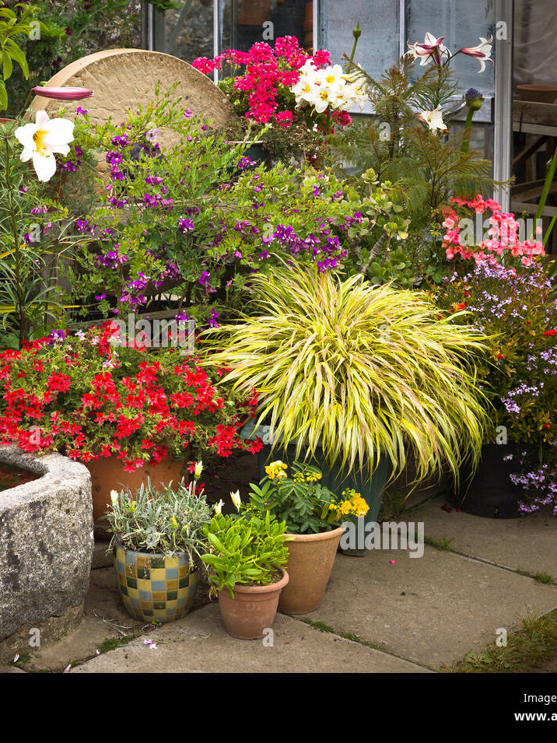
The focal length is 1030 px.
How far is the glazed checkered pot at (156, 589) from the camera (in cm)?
358.6
